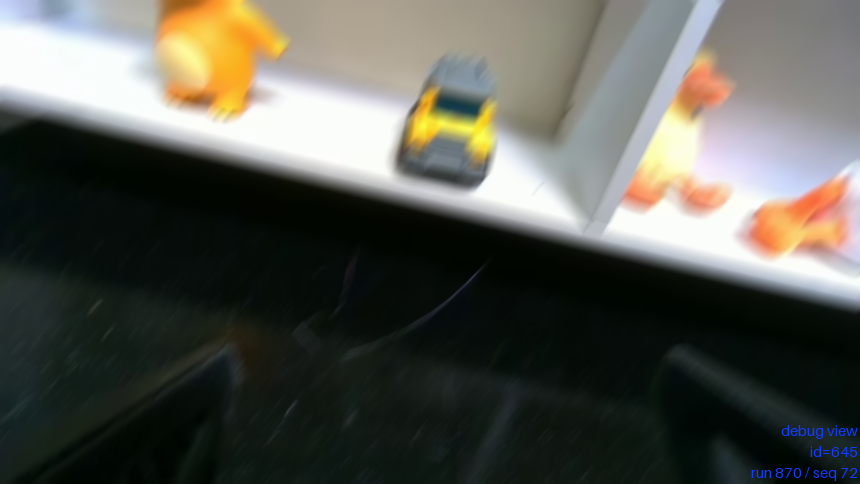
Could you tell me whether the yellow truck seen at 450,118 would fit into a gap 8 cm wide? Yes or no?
yes
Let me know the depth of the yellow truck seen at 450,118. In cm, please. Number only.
29.1
